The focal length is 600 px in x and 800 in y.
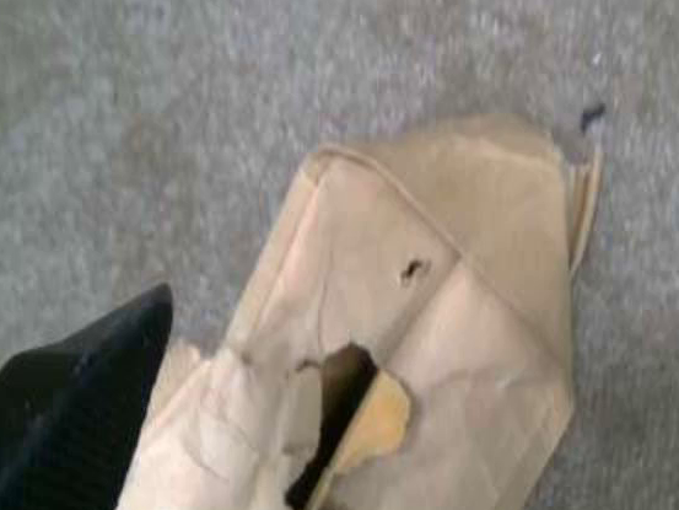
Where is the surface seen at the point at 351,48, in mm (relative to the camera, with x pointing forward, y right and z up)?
(254, 5, 65)

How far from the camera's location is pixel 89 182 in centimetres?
25.0

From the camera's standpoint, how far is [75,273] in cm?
23.8

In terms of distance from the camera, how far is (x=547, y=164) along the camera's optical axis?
19.5cm

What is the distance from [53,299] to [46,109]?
6.7 cm

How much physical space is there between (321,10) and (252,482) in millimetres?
164

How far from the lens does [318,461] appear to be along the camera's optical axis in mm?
167

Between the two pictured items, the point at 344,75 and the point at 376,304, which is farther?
the point at 344,75

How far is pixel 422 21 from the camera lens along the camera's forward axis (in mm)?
252

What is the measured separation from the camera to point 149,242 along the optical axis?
0.785 feet

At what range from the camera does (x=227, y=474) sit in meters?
0.156

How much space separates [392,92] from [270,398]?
0.122 m

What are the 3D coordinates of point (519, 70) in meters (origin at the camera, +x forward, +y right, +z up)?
(0.237, 0.073, 0.056)

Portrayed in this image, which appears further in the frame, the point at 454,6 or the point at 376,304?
the point at 454,6

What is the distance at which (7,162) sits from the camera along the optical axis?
257mm

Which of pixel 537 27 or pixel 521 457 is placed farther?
pixel 537 27

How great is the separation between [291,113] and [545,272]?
4.56 inches

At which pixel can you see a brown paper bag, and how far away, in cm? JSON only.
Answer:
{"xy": [378, 417], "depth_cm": 16.3}
